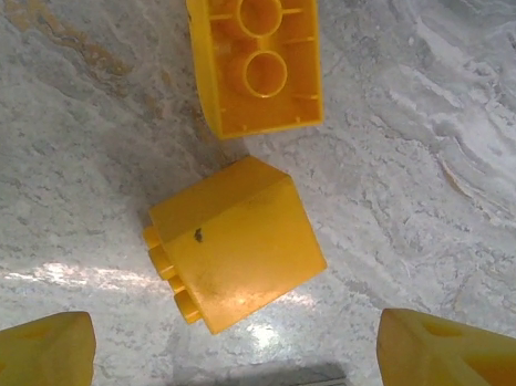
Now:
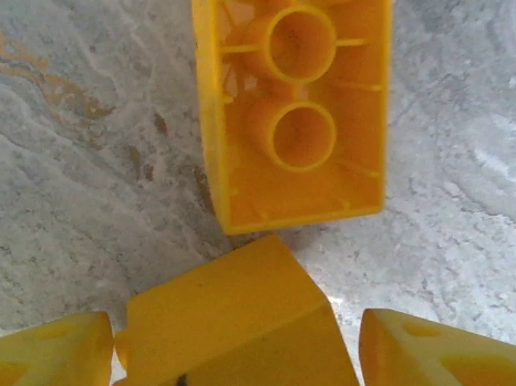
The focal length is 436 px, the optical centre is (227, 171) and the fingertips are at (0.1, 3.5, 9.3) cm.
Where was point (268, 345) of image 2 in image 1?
[253, 208]
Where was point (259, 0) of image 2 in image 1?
out of view
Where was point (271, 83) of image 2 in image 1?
[242, 42]
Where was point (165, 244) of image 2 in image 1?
[173, 167]
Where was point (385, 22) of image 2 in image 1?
out of view
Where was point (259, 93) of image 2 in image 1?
[234, 52]
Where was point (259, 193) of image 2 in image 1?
[239, 113]
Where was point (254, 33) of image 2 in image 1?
[229, 6]
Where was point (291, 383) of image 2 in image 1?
[271, 235]
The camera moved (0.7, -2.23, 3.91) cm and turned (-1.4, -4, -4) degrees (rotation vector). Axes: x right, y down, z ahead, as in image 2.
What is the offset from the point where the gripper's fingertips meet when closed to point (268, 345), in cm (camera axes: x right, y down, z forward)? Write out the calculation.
Same point in image 1: (253, 208)
Lens distortion: small
Without the rotation = (253, 208) rotated by (1.4, 4, 4) degrees = (281, 200)
Shift in y = 200 - 345 = -145 px
Pixels from centre = 200 - 171 = 29 px
Depth = (focal length × move down - pixels from centre × move ahead) / shift = (436 × (-2.23) - 29 × 3.91) / (-145) = (-972.28 - 113.39) / (-145) = -1085.67 / (-145) = 7.5 cm
Right of the camera = (x - centre x) × depth / focal length = (268 - 227) × 7.5 / 436 = 0.7 cm
Down from the camera = (y - centre y) × depth / focal length = (345 - 171) × 7.5 / 436 = 3.0 cm
From the fingertips = (right, down, depth) - fingertips = (0.7, 3.0, 7.5) - (0.1, 3.5, 9.3) = (0.6, -0.5, -1.8) cm
Is that point where the fingertips would close? maybe
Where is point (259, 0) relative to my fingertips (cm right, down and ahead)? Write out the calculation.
Same point in image 1: out of view, so can't triangulate
Depth ≈ 7.7 cm
Right of the camera = (x - centre x) × depth / focal length = (259 - 227) × 7.7 / 436 = 0.6 cm
Down from the camera = (y - centre y) × depth / focal length = (0 - 171) × 7.7 / 436 = -3.0 cm
From the fingertips = (right, down, depth) - fingertips = (0.6, -3.0, 7.7) - (0.1, 3.5, 9.3) = (0.5, -6.5, -1.6) cm
Is that point where the fingertips would close? no
